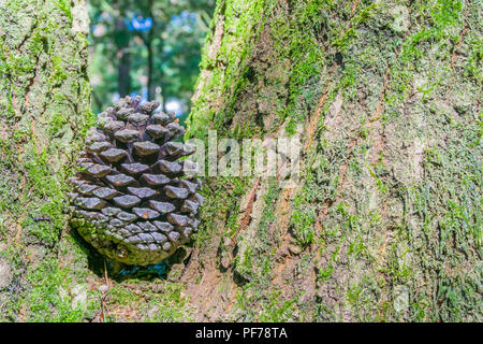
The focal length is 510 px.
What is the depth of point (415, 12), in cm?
30.9
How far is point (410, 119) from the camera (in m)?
0.306
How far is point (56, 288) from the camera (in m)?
0.316
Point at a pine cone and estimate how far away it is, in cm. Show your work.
Position in the image: (135, 185)
Edge pixels: (133, 99), (140, 264)
Size in pixels = √((140 − 133)² + (264 − 99)²) = 165 px
Real size ≈ 10.5 cm
Distance = focal length × real size / size in pixels = 510 × 10.5 / 165 = 32.5 cm
